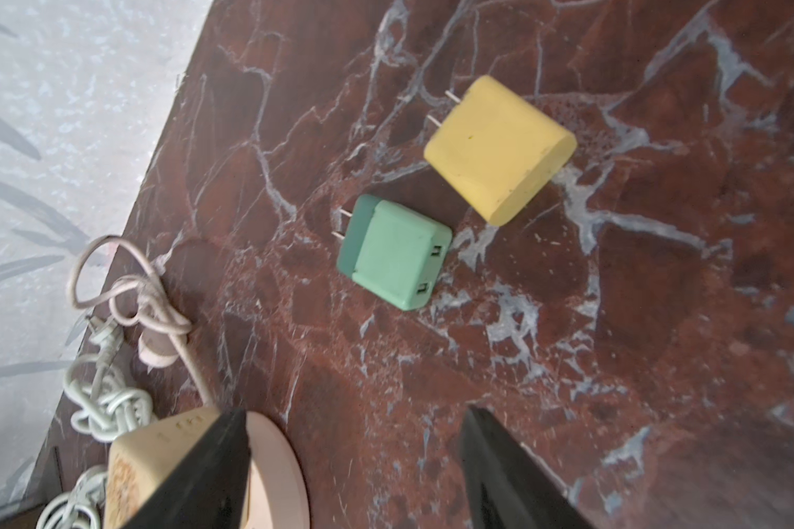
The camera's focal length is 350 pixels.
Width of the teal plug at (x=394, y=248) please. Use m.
0.049
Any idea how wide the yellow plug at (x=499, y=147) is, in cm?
4.7
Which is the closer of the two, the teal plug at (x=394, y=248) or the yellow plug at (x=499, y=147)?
yellow plug
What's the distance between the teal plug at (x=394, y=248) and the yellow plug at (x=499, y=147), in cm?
6.0
